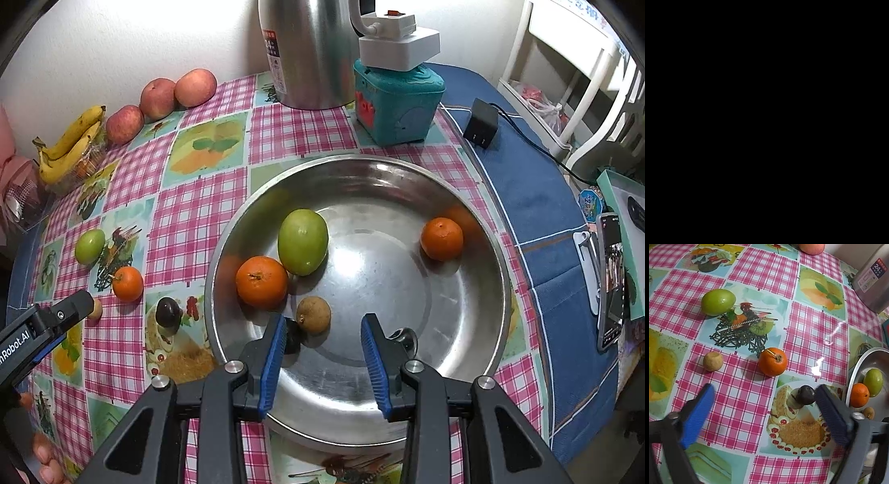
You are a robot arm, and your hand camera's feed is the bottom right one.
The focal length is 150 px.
* **the tangerine seen at (772, 361) - width:** 3.7 centimeters.
* **measured depth of the dark plum seen at (806, 394):** 18.0 centimeters.
* **measured depth of the green fruit seen at (718, 302):** 18.8 centimeters.
